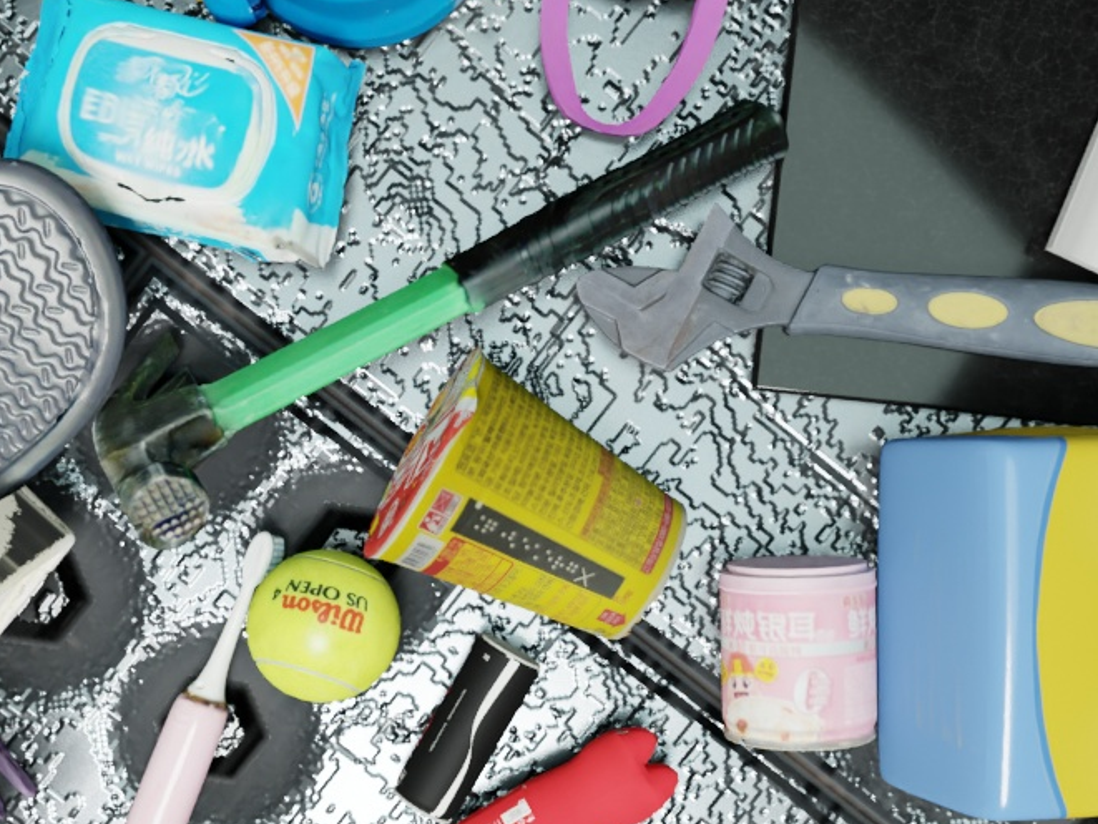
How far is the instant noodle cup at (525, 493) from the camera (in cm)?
64.7
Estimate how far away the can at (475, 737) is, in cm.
67.4
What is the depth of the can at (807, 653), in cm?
66.0
